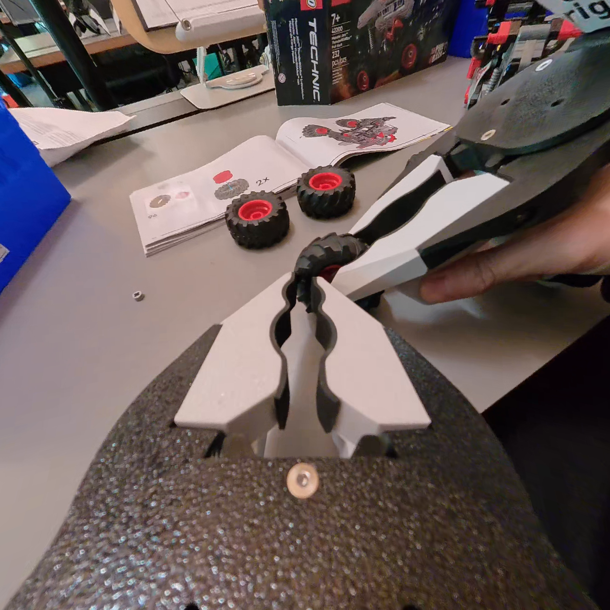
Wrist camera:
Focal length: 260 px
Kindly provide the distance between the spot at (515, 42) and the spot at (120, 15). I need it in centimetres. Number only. 46.9
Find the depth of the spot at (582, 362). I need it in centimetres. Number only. 15.0
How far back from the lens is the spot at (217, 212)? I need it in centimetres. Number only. 26.0
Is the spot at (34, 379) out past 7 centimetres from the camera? yes
